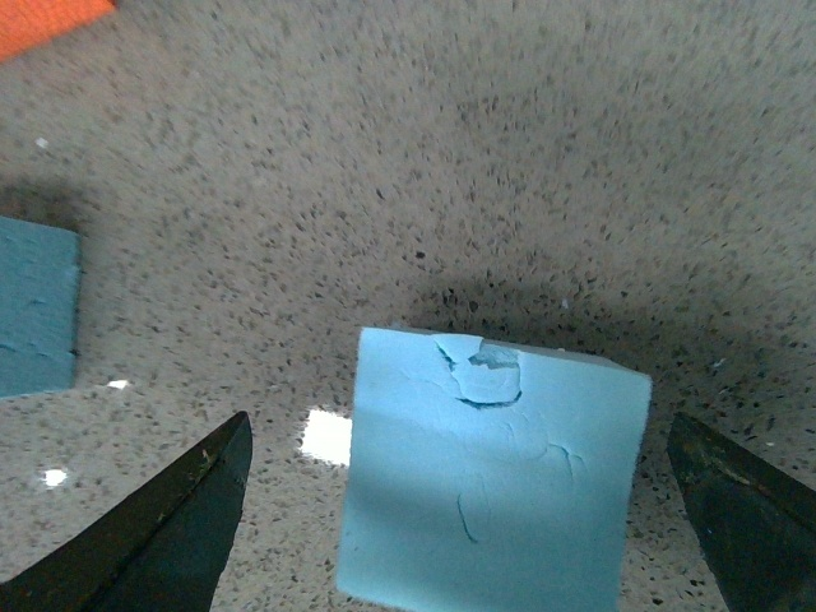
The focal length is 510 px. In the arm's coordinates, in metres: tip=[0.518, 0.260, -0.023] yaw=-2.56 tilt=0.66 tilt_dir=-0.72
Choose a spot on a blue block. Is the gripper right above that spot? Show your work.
Blue block: pixel (494, 449)
Going straight down, the gripper lands at: (450, 424)
Gap right in the picture ≈ 0.008 m
Gap up in the picture ≈ -0.004 m
Picture right, in the arm's axes = (cos(yaw), sin(yaw)) = (cos(-2.56), sin(-2.56)) = (-0.836, -0.549)
Picture up, in the arm's axes = (-sin(yaw), cos(yaw)) = (0.549, -0.836)
Move = gap right × picture right + gap up × picture up = 0.008 × (-0.836, -0.549) + (-0.004) × (0.549, -0.836) = (-0.009, -0.001) m
Target = tip + move = (0.518, 0.260) + (-0.009, -0.001) = (0.509, 0.259) m
Length of the move = √((-0.009)² + (-0.001)²) = 0.009 m
Lined up (within 0.02 m)? 0.009 < 0.02, so yes
